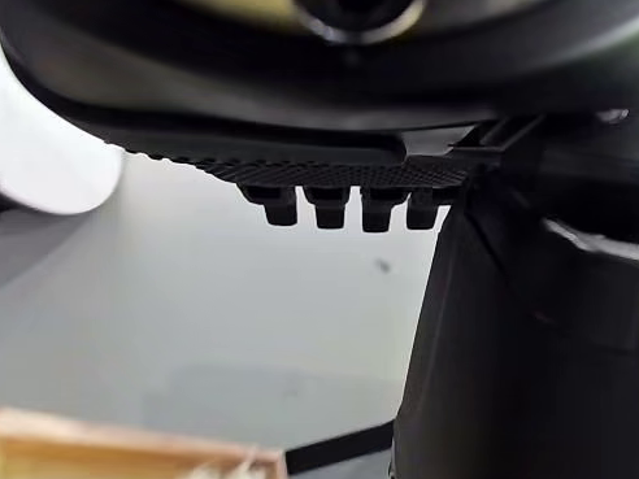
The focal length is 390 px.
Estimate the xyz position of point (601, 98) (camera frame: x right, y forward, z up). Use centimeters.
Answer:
(3.4, 4.5, 1.7)

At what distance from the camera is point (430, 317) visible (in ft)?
0.23

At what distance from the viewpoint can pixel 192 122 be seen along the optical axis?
0.06m

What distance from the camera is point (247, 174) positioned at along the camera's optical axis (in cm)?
8.2

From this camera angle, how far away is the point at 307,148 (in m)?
0.06

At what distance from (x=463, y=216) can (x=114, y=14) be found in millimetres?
54

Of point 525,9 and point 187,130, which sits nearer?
point 525,9

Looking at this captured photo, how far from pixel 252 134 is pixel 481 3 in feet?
0.11

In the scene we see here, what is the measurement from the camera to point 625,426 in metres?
0.04

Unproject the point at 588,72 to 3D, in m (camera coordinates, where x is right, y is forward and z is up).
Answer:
(0.031, 0.042, 0.019)

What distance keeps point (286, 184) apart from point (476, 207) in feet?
0.15

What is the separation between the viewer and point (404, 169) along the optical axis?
72 millimetres

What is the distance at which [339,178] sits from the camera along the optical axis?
0.267 ft

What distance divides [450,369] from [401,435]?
0.085 feet

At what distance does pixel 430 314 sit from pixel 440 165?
0.03m

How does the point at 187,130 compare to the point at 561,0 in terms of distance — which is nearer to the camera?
the point at 561,0

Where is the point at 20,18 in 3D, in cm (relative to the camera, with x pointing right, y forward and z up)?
(-3.4, 4.8, 2.5)

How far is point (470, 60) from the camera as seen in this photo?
0.142 feet

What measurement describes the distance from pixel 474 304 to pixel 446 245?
0.01 m

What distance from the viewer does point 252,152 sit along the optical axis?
0.07 meters
